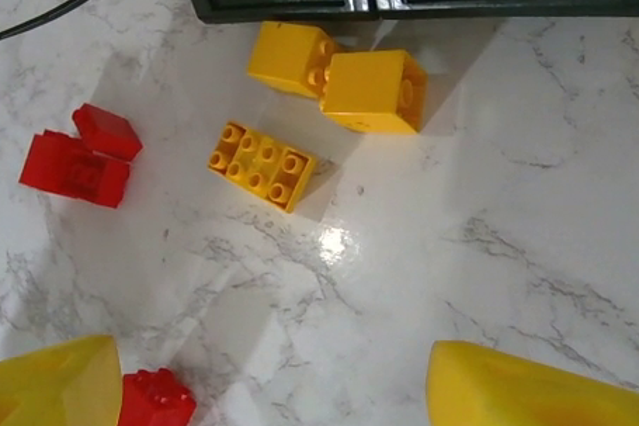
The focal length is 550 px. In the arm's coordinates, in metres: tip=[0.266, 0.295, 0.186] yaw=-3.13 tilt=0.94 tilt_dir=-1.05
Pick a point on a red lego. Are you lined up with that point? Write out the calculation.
Red lego: pixel (152, 419)
Spot straight below the gripper: (508, 363)
Offset right in the image ~ -0.168 m
Offset up in the image ~ -0.029 m
Image right, in the arm's axes = (cos(yaw), sin(yaw)) = (cos(-3.13), sin(-3.13)) = (-1.000, -0.012)
Image up, in the arm's axes = (-sin(yaw), cos(yaw)) = (0.012, -1.000)
Move = offset right * image right + offset up * image up = -0.168 * (-1.000, -0.012) + (-0.029) * (0.012, -1.000) = (0.168, 0.031) m
Goal = tip + move = (0.266, 0.295) + (0.168, 0.031) = (0.434, 0.326) m
Distance to move = sqrt(0.168**2 + 0.031**2) = 0.171 m
Lined up (within 0.02 m)? 0.171 >= 0.02, so no
